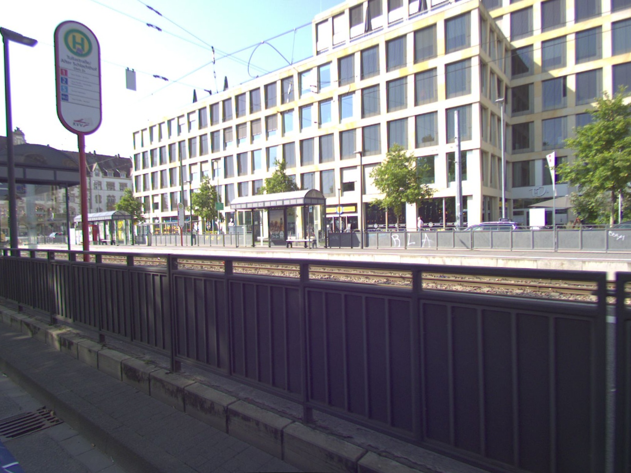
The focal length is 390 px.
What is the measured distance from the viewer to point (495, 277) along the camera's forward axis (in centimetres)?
1088

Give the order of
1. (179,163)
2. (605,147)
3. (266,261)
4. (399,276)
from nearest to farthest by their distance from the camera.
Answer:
(399,276)
(266,261)
(605,147)
(179,163)

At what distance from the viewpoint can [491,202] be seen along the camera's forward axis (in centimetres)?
3748

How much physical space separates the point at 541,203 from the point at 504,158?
871cm

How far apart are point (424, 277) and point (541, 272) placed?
3271 mm

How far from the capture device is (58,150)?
7985 mm

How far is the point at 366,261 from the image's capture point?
14336 mm

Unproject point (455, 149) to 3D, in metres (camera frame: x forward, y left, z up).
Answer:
(28.37, -9.80, 5.95)

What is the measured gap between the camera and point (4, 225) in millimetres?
6240

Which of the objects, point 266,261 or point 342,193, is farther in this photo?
point 342,193

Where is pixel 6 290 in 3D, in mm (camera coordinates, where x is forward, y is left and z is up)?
(6142, 5074, -859)

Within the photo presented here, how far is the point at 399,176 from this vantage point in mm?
29288

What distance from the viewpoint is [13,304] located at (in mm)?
6247

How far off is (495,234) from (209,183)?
119ft

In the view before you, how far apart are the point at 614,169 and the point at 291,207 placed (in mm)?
17078

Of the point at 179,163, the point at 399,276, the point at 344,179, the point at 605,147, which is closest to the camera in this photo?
the point at 399,276

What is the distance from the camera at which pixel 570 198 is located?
32972mm

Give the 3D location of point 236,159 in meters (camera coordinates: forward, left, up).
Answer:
(51.46, 10.44, 9.92)

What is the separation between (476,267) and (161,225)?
5924 centimetres

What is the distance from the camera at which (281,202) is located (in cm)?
2014

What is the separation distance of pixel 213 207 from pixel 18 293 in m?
39.5

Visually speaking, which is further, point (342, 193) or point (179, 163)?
point (179, 163)

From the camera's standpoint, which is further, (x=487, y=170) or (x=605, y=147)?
(x=487, y=170)
